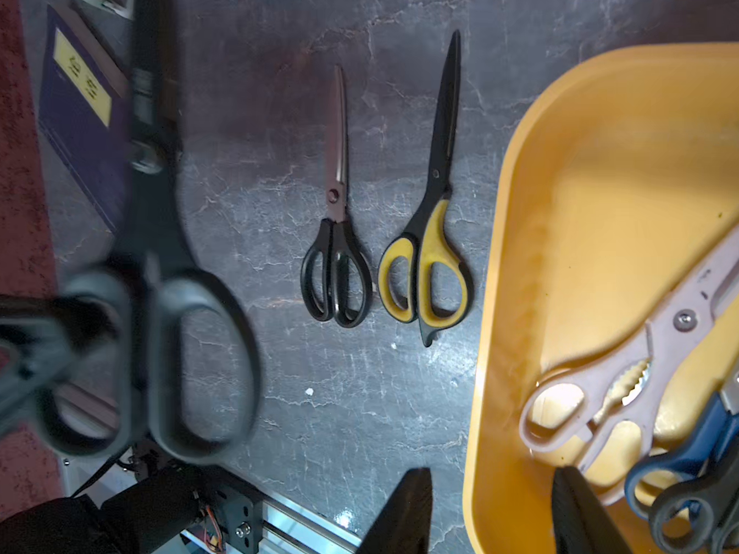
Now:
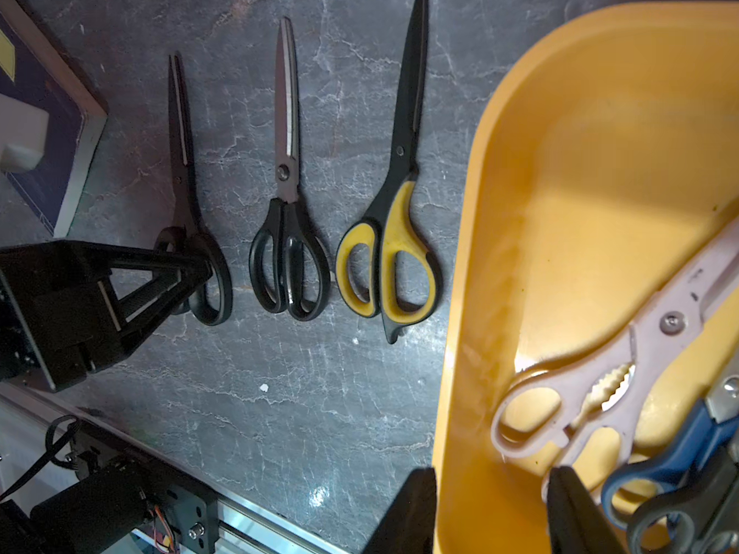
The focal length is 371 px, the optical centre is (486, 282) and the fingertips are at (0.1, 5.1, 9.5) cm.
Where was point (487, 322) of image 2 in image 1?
[513, 324]
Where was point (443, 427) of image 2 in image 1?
[476, 426]
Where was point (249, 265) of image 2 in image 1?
[300, 279]
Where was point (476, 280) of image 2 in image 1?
[504, 287]
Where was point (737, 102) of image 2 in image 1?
[734, 122]
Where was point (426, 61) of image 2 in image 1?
[458, 97]
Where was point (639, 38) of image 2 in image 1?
[644, 73]
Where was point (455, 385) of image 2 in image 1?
[486, 386]
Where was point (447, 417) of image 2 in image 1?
[479, 416]
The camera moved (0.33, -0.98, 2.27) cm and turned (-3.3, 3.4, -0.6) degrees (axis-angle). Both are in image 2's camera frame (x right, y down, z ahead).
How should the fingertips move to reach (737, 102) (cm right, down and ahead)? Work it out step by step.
In image 1: (734, 122)
Lens distortion: small
Without the rotation = (734, 122) rotated by (3.3, -3.4, 0.6) degrees = (711, 105)
Shift in x = 711 - 737 = -26 px
Pixels from centre = 711 - 486 = 225 px
Depth = (focal length * move right - pixels from centre * move ahead) / shift = (371 * 0.33 - 225 * 2.27) / (-26) = (122.43 - 510.75) / (-26) = -388.32 / (-26) = 14.9 cm
Right of the camera ~ 10.1 cm
Down from the camera ~ -6.8 cm
Offset = (right, down, depth) - fingertips = (10.1, -6.8, 14.9) - (0.1, 5.1, 9.5) = (10.0, -11.9, 5.4) cm
Between the fingers? no
